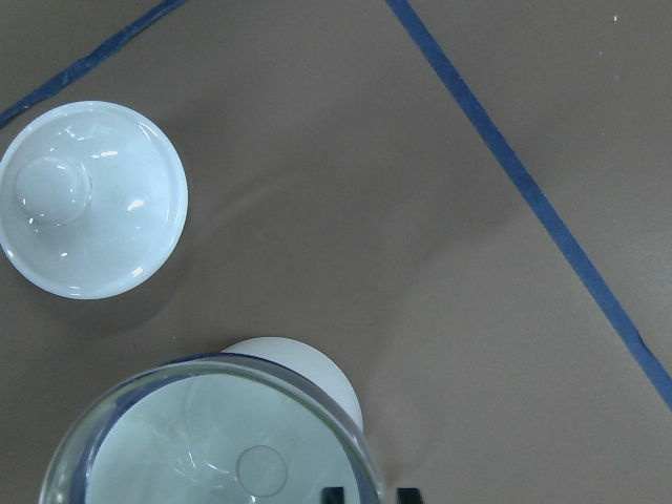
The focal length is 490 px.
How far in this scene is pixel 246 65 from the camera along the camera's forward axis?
0.897 feet

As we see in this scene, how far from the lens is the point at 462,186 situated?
0.865 feet

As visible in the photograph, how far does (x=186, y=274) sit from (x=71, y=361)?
3.24 inches

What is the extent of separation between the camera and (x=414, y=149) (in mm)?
266

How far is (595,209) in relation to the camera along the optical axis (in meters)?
0.259

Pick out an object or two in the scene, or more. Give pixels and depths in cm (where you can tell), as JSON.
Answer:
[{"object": "cup", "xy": [316, 370]}, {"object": "funnel", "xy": [211, 446]}, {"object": "lid", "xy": [92, 201], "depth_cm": 26.1}]

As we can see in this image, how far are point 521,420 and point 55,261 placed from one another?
265 mm

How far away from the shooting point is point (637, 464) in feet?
0.834

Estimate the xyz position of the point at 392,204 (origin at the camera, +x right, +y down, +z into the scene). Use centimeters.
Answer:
(3.1, -2.7, 26.6)

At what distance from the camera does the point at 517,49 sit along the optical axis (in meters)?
0.264

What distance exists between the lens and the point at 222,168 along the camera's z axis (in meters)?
0.273

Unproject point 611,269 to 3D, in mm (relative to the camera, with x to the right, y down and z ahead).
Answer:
(146, 8, 258)

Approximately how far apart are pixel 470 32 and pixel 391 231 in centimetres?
11.8

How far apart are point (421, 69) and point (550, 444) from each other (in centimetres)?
21.3

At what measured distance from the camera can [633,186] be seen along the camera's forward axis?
25.8cm
